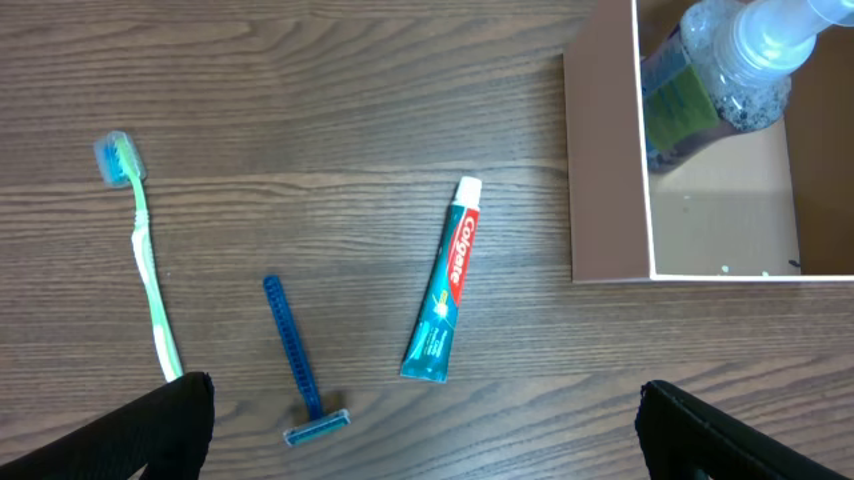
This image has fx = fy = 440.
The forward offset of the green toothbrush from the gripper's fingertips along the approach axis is 8.7 in.
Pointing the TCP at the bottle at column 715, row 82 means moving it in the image up.
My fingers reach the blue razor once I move 2.7 in to the left, 6.4 in down and 5.2 in forward.
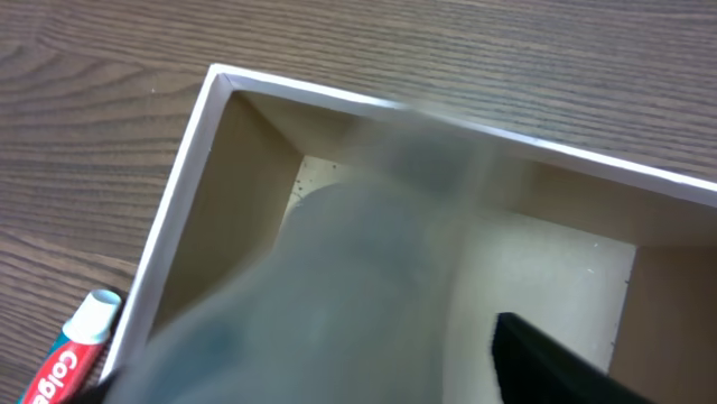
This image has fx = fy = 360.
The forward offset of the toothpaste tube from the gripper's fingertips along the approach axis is 2.8 in.
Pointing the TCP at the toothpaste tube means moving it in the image down.
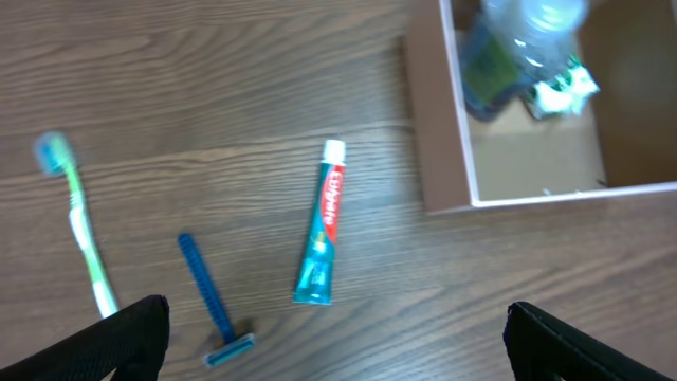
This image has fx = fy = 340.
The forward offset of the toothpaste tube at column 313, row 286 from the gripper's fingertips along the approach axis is 6.4 in.
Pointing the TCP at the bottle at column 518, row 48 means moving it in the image up.
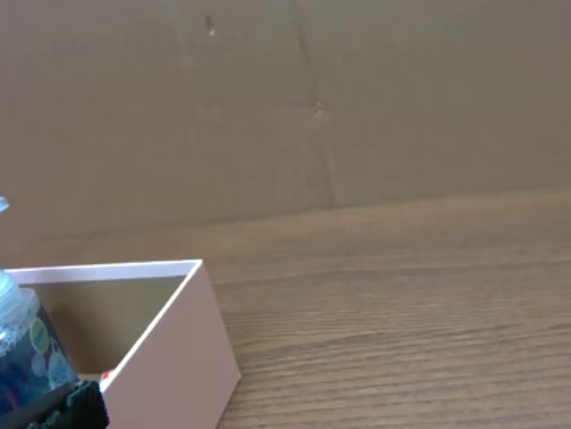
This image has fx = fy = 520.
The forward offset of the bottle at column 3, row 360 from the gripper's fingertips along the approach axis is 6.6 in.
